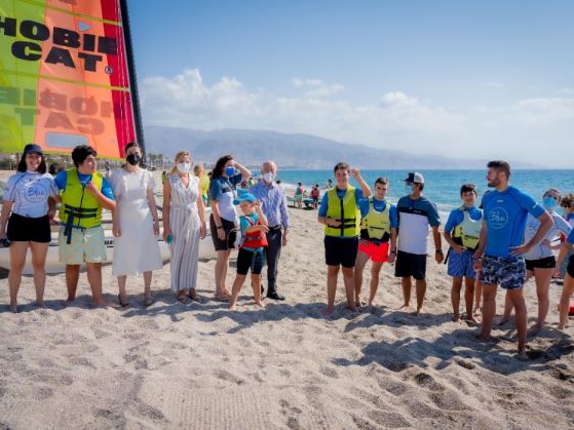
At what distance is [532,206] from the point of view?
407cm

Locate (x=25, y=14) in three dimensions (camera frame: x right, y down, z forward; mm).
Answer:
(-3780, -2891, 6107)

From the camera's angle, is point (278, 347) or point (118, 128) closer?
point (278, 347)

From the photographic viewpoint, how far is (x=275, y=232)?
5.77m

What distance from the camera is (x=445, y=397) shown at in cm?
322

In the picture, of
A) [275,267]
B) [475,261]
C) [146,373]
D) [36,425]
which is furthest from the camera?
[275,267]

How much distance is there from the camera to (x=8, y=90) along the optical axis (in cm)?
620

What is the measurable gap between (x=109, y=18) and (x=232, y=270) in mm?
4518

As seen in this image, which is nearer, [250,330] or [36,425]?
[36,425]

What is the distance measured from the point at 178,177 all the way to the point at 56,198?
138 cm

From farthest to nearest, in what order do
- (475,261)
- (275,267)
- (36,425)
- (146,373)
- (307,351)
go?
(275,267), (475,261), (307,351), (146,373), (36,425)

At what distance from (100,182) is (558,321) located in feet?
19.6

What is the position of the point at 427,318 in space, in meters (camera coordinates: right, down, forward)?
(1.77, 1.31, 5.29)

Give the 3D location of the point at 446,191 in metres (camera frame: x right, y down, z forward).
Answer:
(20.92, -3.10, 55.10)

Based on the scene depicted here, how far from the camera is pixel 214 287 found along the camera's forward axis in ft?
20.8

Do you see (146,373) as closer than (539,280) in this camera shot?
Yes

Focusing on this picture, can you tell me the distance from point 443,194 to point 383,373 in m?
49.3

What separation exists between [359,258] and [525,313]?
2.02 metres

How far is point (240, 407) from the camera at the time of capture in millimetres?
2919

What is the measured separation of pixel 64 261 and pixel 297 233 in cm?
752

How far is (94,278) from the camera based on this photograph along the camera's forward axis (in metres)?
5.04

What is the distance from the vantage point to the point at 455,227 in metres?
5.27

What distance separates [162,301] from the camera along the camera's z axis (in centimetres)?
540
